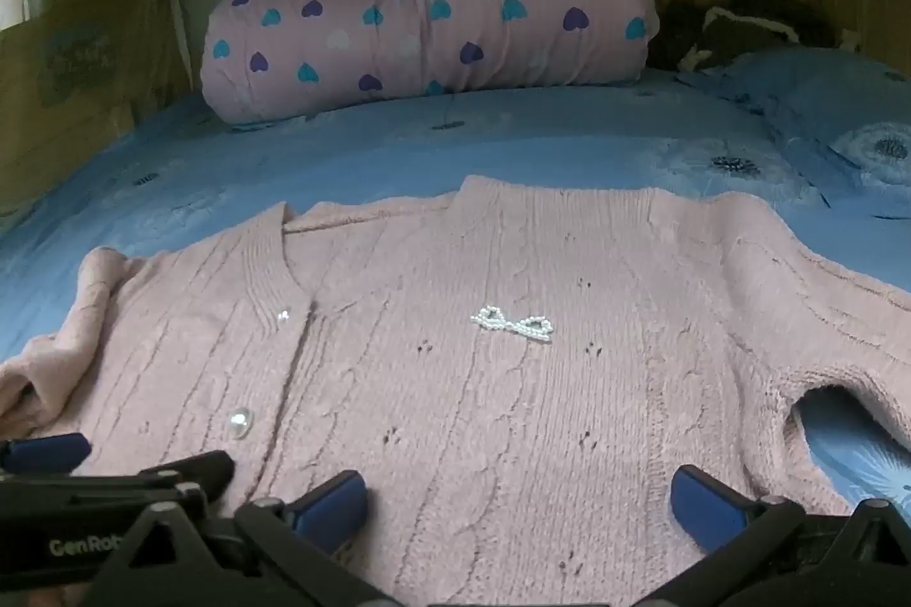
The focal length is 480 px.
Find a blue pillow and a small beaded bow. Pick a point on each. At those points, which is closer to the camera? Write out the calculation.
Blue pillow: pixel (895, 139), depth ≈ 31.4 cm
Small beaded bow: pixel (513, 324), depth ≈ 21.2 cm
Depths: 21.2 < 31.4
Closer to the camera: small beaded bow
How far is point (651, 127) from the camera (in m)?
0.487
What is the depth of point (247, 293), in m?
0.252
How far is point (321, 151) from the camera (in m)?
0.516
